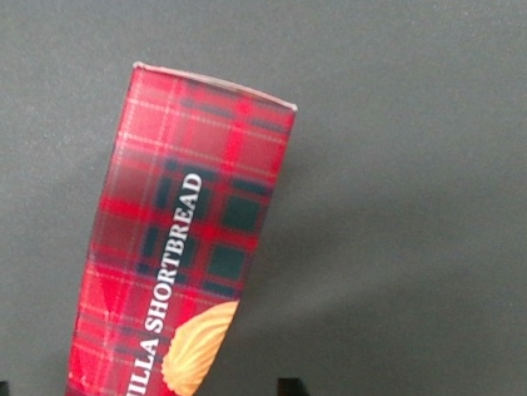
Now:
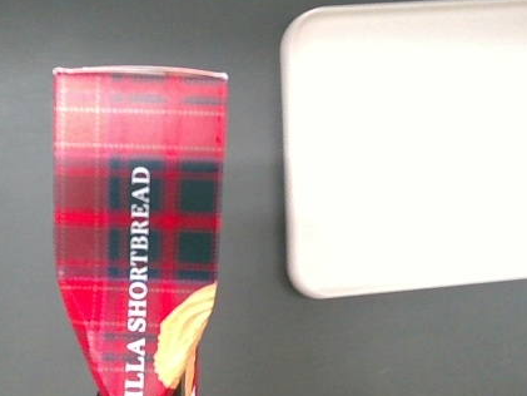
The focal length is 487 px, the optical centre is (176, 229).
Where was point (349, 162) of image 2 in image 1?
out of view
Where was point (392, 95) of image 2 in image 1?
out of view
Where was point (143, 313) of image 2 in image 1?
moved
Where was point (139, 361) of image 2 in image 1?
moved
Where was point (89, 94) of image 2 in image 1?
moved
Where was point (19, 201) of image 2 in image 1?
[274, 52]
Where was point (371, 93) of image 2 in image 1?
out of view
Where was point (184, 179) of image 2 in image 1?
moved
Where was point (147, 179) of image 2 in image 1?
moved
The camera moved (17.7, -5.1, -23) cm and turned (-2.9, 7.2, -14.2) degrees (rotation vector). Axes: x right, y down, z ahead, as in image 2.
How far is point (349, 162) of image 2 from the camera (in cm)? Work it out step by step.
Same point in image 1: out of view, so can't triangulate
Depth by eye ≈ 45.9 cm
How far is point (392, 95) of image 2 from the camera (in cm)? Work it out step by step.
Same point in image 1: out of view, so can't triangulate
Depth by eye ≈ 45.1 cm
